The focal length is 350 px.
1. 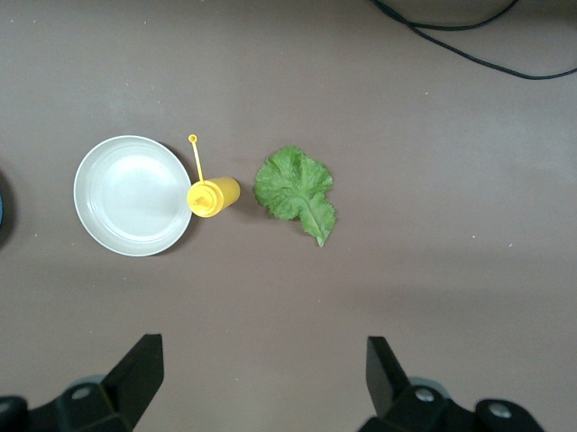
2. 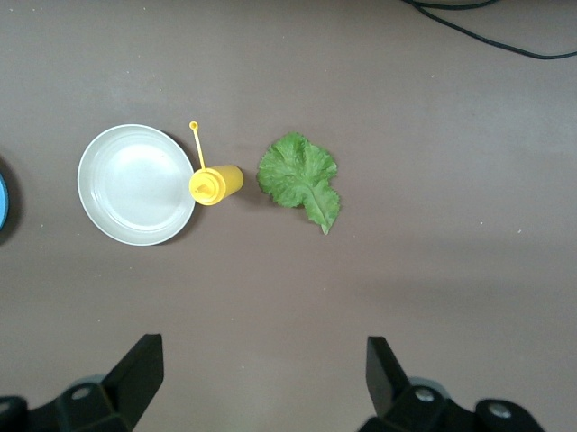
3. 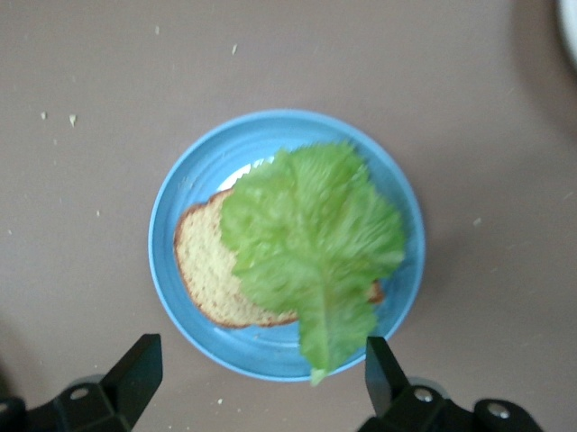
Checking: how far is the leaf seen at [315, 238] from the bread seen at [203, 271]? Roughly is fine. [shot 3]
90 millimetres
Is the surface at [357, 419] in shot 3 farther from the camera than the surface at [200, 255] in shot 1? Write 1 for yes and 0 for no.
0
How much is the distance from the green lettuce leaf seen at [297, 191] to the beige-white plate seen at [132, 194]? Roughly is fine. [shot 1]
277 millimetres
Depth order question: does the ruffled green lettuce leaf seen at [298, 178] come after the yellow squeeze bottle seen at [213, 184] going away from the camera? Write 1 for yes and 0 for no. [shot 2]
1
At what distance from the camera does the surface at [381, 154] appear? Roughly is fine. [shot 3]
236 millimetres
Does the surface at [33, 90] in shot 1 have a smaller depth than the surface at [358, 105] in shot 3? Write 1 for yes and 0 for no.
0
